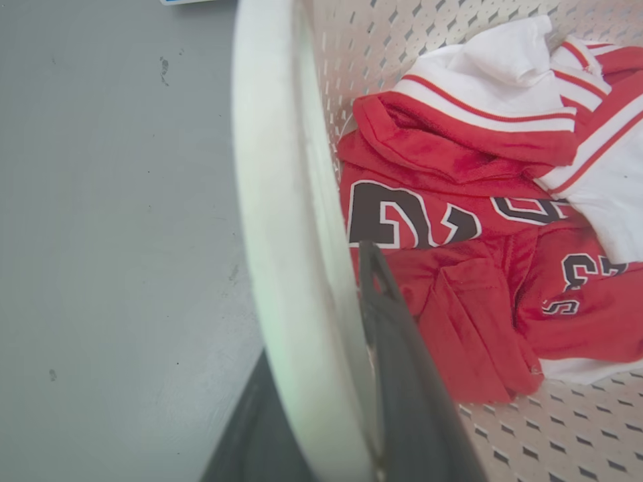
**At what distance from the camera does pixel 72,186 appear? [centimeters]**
24.8

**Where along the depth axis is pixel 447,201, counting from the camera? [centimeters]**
20.2

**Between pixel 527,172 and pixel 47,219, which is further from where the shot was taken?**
pixel 47,219

